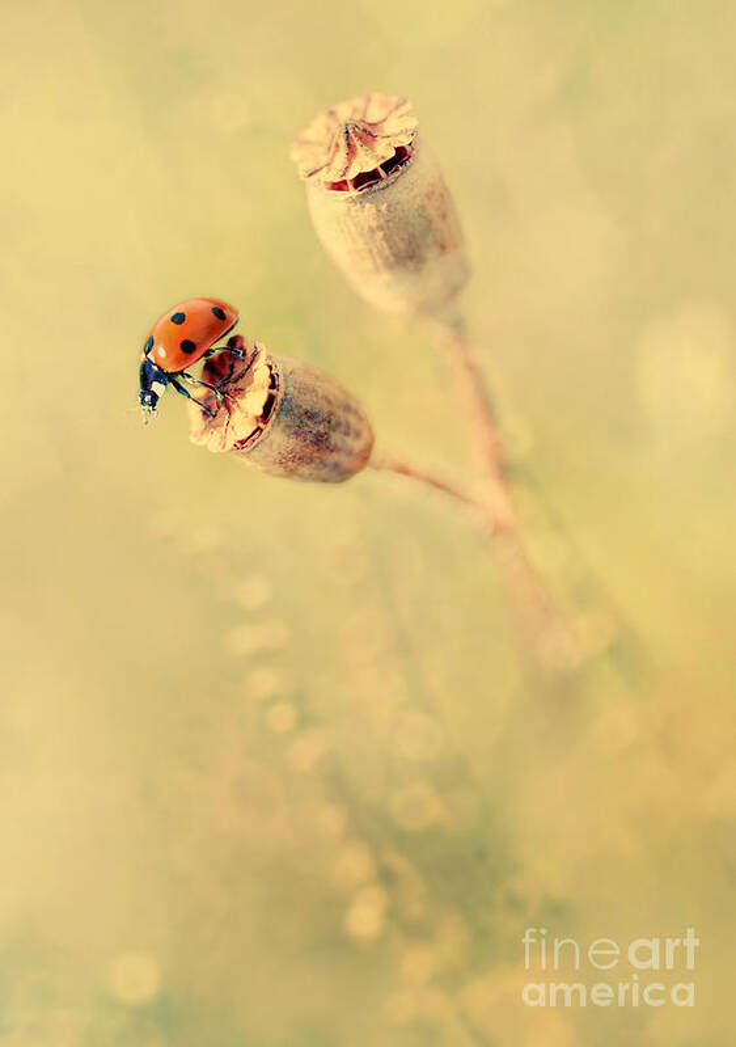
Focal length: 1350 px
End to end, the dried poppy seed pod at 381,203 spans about 1.3 centimetres.
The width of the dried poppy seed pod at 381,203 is 0.8 centimetres.
